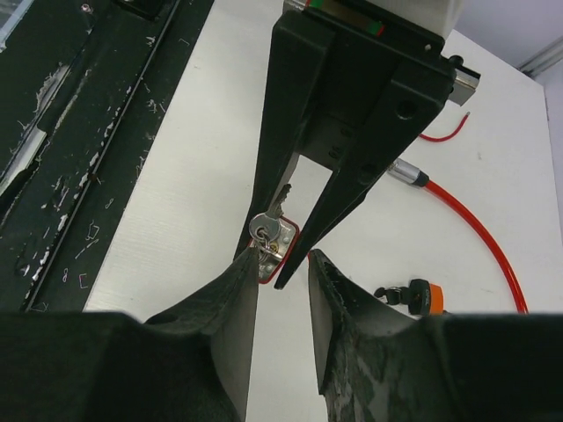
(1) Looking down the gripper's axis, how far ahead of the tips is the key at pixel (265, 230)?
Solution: About 0.02 m.
